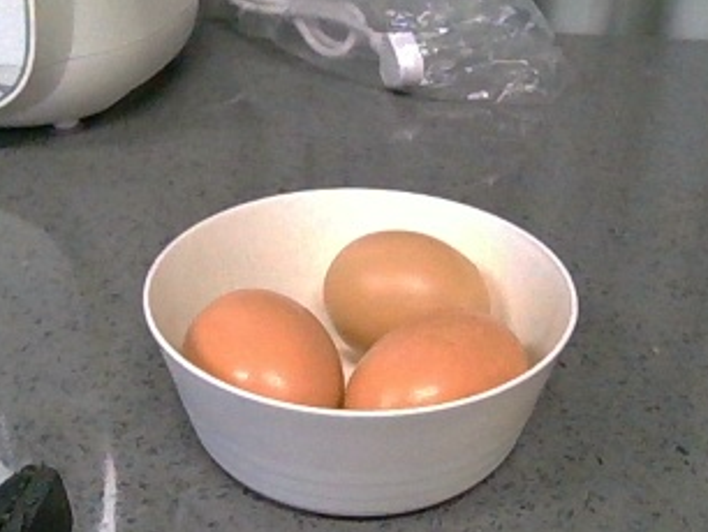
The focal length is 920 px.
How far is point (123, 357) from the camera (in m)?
0.303
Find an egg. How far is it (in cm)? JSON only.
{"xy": [253, 336], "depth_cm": 24.3}
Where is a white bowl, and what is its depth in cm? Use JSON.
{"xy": [320, 461], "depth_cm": 21.9}
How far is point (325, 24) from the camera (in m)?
0.594
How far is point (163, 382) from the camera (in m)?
0.290
